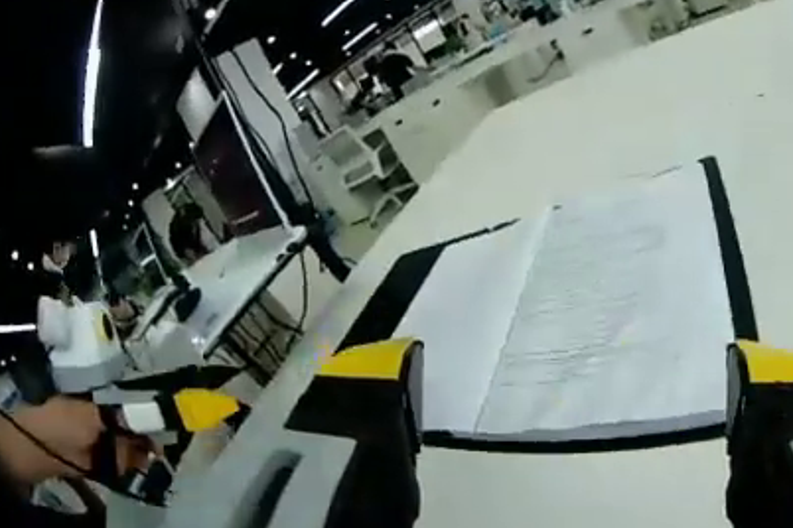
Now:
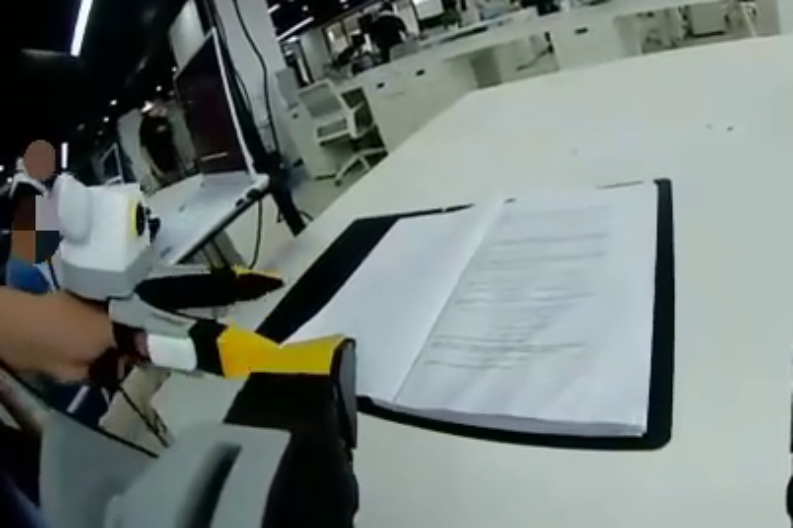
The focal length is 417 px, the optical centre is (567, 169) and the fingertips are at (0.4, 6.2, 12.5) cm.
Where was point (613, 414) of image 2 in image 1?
[708, 402]
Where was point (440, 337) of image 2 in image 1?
[513, 357]
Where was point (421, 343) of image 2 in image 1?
[493, 367]
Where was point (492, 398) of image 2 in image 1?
[578, 409]
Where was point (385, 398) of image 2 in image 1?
[465, 429]
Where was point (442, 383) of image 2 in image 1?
[524, 402]
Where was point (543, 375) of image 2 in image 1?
[628, 376]
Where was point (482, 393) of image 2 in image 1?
[567, 405]
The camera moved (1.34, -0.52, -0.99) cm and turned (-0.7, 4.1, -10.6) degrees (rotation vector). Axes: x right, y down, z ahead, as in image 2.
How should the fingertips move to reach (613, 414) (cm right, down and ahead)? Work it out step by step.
Same point in image 1: (708, 402)
Lens distortion: too large to triangulate
Depth ≈ 21.9 cm
Right of the camera ≈ 2.8 cm
Down from the camera ≈ 14.8 cm
Offset = (right, down, depth) − fingertips = (2.8, 14.8, 21.9) − (0.4, 6.2, 12.5) = (2.4, 8.6, 9.4) cm
Would closing now pinch that exact spot? no
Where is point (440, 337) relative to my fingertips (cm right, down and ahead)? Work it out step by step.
Same point in image 1: (513, 357)
Lens distortion: too large to triangulate
Depth ≈ 31.9 cm
Right of the camera ≈ -10.6 cm
Down from the camera ≈ 14.2 cm
Offset = (right, down, depth) − fingertips = (-10.6, 14.2, 31.9) − (0.4, 6.2, 12.5) = (-11.0, 8.0, 19.4) cm
Would closing now pinch that exact spot? no
